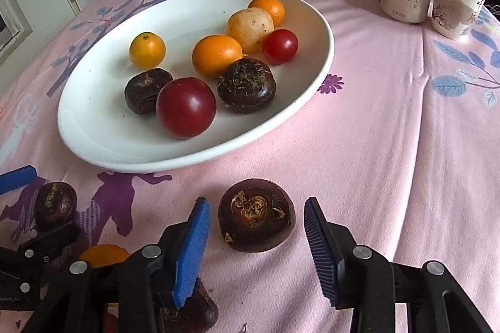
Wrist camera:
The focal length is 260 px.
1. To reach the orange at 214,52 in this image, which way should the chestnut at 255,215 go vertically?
up
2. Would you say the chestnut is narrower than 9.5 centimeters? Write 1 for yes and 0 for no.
1
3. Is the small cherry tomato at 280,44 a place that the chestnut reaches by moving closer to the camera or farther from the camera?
farther
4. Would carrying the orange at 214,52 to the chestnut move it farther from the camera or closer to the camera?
closer
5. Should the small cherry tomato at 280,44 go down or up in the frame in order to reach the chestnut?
down
